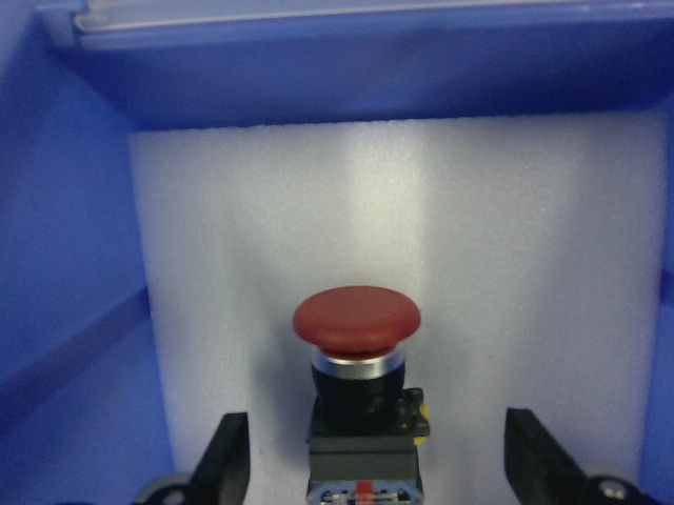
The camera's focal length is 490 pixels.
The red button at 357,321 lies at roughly 15 cm from the camera.
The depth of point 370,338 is 14 cm.
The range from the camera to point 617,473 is 19 cm.
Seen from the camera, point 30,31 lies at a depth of 12 cm.
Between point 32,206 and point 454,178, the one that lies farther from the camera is point 454,178.
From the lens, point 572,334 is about 18 cm away.
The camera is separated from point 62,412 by 13 cm.
